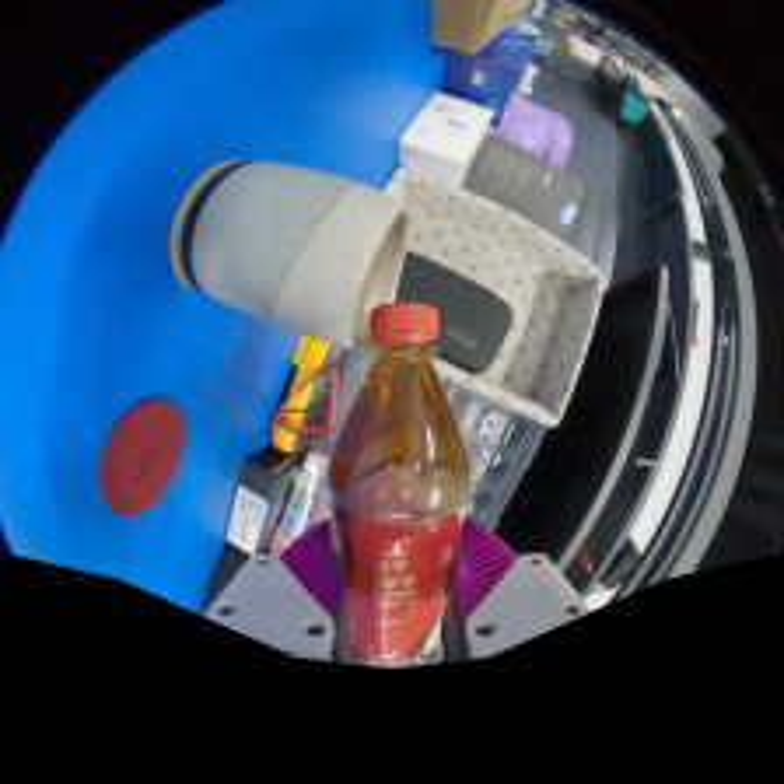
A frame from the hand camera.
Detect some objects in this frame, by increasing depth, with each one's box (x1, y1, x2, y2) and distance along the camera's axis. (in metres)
grey ceramic mug: [168, 161, 410, 346]; 0.096 m
black box: [228, 448, 298, 553]; 0.336 m
yellow multimeter: [273, 336, 329, 455]; 0.349 m
black electronic device: [396, 252, 511, 374]; 0.358 m
dark grey box: [466, 133, 584, 238]; 0.375 m
polka dot storage box: [385, 168, 606, 427]; 0.429 m

